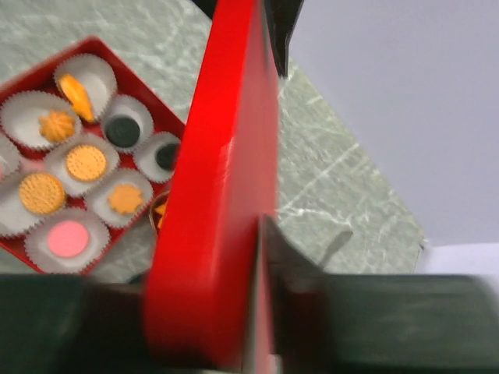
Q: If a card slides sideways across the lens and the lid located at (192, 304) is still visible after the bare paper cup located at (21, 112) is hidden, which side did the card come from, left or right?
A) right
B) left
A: B
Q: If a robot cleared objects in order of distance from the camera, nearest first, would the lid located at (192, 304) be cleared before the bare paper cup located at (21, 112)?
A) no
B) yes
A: B
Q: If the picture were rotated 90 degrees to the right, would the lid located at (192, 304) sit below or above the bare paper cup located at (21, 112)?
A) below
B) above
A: A
